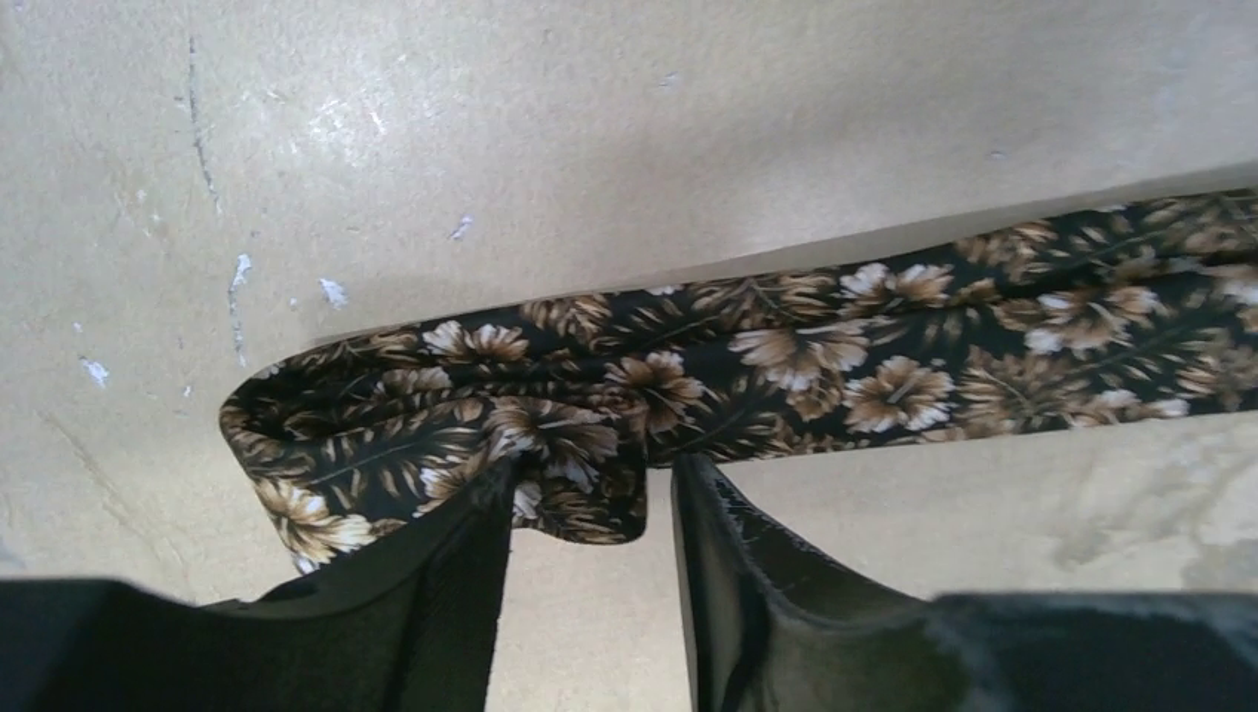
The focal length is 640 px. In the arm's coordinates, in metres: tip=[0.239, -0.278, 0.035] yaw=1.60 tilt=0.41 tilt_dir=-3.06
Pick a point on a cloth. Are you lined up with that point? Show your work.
Cloth: pixel (1071, 319)
Going straight down, the gripper lands at: (605, 469)
Gap right in the picture: about 0.101 m
Gap up in the picture: about 0.037 m
Picture right, in the arm's axes = (cos(yaw), sin(yaw)) = (cos(1.60), sin(1.60)) = (-0.029, 1.000)
Picture up, in the arm's axes = (-sin(yaw), cos(yaw)) = (-1.000, -0.029)
Move = gap right * picture right + gap up * picture up = 0.101 * (-0.029, 1.000) + 0.037 * (-1.000, -0.029) = (-0.040, 0.100) m
Target = tip + move = (0.239, -0.278) + (-0.040, 0.100) = (0.199, -0.178) m
Distance to move = sqrt((-0.040)^2 + 0.100^2) = 0.108 m
Lined up (within 0.02 m)? 0.108 >= 0.02, so no
